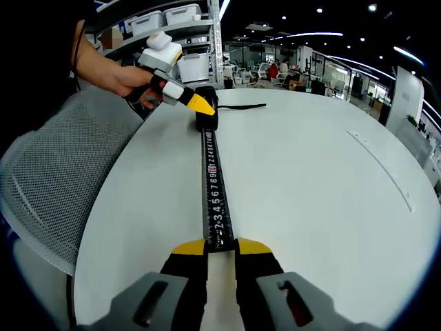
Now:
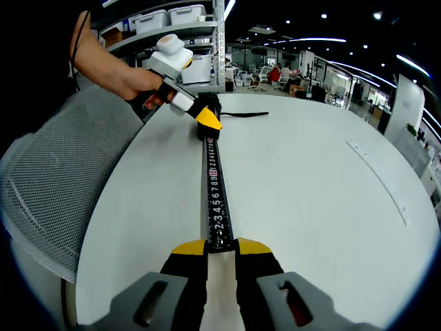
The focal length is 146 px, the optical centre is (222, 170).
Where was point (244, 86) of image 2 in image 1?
[244, 83]
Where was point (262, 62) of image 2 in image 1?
[261, 59]
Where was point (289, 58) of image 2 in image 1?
[287, 54]
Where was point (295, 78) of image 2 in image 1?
[294, 73]
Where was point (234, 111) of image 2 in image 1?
[232, 104]
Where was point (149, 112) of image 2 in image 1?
[149, 112]
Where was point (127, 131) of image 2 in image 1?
[127, 129]
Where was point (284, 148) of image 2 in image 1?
[284, 138]
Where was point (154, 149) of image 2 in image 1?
[153, 145]
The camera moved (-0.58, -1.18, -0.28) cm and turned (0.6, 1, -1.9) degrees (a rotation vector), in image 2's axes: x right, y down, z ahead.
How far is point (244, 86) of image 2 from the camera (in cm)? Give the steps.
Same point in image 1: (244, 83)
Lens distortion: too large to triangulate
Depth by eye ≈ 394.5 cm
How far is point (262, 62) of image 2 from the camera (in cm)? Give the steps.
Same point in image 1: (261, 59)
Lens distortion: too large to triangulate
Depth by eye ≈ 441.8 cm
